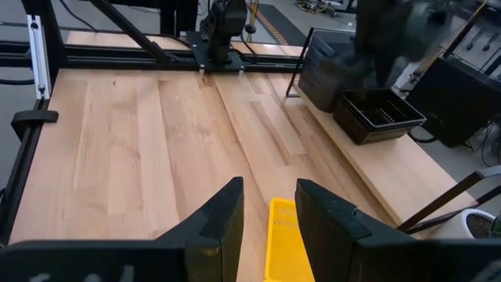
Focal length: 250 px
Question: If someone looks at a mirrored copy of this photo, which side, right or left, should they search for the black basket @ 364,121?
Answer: Left

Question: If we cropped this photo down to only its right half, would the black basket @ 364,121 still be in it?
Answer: Yes

